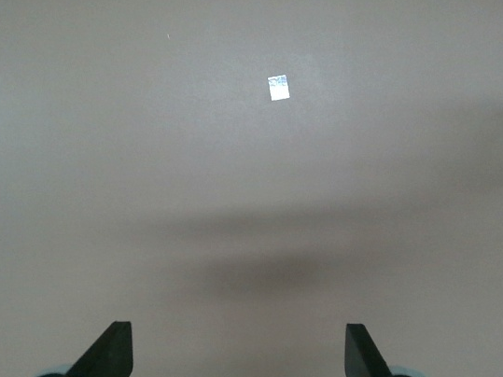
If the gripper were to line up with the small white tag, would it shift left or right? Right.
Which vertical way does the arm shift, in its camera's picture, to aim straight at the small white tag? Up.
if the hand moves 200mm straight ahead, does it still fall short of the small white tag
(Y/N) Y.
